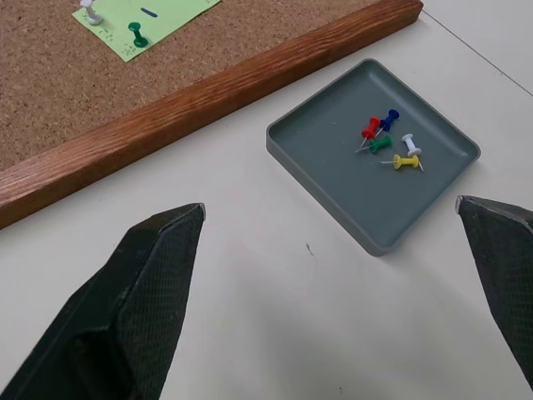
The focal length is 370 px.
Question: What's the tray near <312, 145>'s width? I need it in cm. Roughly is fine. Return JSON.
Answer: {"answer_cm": 9}

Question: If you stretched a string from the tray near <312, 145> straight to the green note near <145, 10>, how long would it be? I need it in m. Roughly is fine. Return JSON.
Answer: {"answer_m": 0.13}

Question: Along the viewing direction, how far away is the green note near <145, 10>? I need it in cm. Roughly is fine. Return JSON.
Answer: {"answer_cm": 23}

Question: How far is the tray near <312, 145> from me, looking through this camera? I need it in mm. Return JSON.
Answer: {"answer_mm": 214}

